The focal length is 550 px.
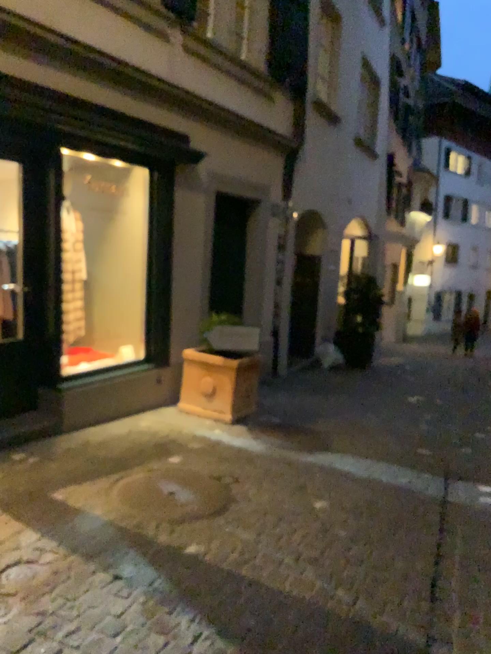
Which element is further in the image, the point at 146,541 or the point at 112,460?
the point at 112,460

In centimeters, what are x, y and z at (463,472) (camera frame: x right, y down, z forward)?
(160, 112, 402)

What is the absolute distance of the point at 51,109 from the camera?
3.68 m

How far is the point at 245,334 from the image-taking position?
4965 millimetres

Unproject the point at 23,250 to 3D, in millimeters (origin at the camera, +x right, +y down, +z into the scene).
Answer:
(-1604, -504, 3977)

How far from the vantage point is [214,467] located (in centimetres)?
372

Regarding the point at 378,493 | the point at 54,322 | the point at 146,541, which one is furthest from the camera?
the point at 54,322

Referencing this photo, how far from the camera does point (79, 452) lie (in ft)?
12.3

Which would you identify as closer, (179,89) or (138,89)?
(138,89)

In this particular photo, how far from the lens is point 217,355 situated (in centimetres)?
498

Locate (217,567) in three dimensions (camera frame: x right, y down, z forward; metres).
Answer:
(-0.12, 1.10, 2.45)

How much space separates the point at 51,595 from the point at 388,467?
2607mm

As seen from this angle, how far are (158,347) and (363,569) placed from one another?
2.92 meters

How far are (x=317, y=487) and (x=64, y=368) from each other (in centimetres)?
223

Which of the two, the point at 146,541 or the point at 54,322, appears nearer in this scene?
the point at 146,541

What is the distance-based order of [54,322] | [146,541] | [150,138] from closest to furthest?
1. [146,541]
2. [54,322]
3. [150,138]

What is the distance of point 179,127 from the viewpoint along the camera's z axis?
191 inches

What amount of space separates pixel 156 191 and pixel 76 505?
8.89 ft

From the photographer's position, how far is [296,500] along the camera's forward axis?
10.7 feet

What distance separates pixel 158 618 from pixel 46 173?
312 centimetres

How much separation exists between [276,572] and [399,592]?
0.54m

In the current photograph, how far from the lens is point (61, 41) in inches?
147

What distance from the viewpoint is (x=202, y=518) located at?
2.91 metres
